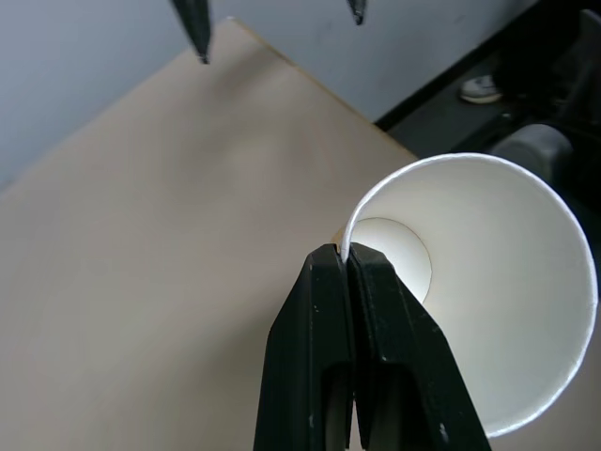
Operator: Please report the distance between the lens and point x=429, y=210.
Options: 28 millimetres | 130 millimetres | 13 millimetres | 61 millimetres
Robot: 130 millimetres
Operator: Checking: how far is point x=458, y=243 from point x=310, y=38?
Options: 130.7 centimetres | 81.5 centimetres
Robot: 81.5 centimetres
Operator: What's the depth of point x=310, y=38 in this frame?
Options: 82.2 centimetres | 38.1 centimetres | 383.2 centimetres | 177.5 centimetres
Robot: 82.2 centimetres
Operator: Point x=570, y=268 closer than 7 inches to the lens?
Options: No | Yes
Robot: Yes
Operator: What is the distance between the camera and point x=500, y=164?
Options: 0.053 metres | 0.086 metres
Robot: 0.086 metres
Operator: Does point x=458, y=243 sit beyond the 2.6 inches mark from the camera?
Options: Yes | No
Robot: Yes
